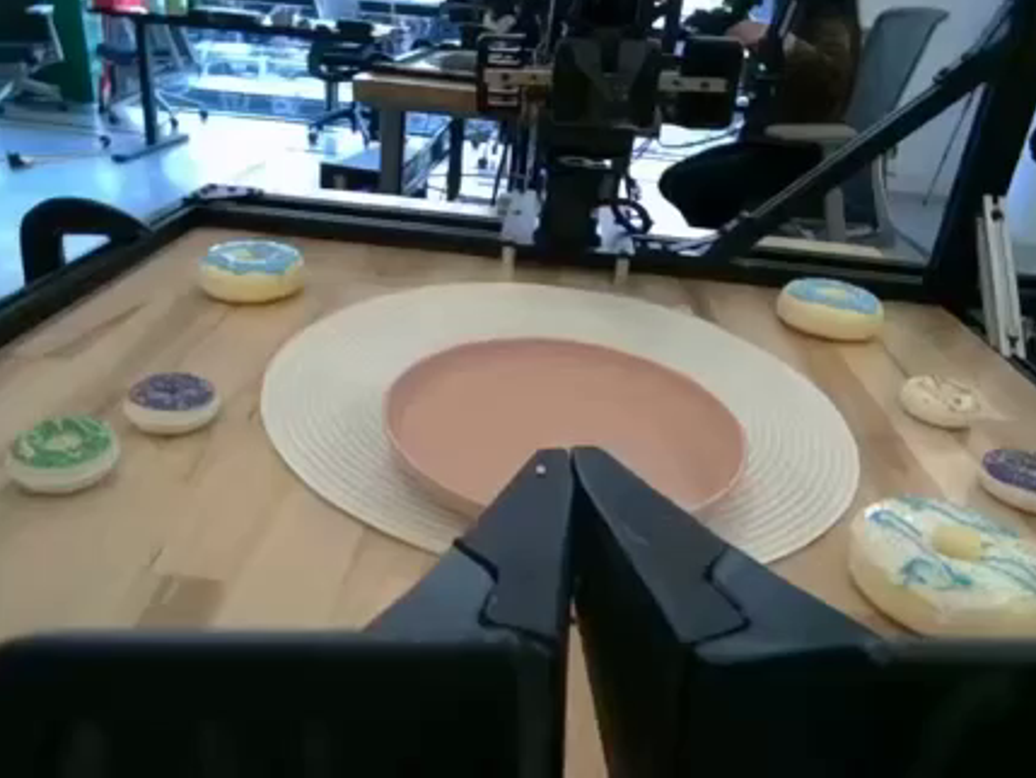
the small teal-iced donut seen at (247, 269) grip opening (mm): 75
